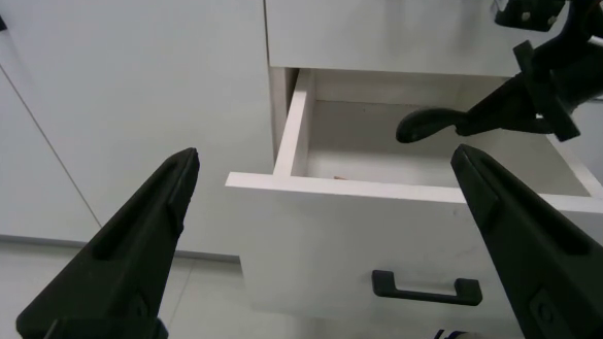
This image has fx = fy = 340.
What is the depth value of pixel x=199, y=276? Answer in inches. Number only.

30.4

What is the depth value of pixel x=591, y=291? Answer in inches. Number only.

2.7

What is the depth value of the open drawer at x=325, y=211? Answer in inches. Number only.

11.3

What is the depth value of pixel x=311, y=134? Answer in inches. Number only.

24.3

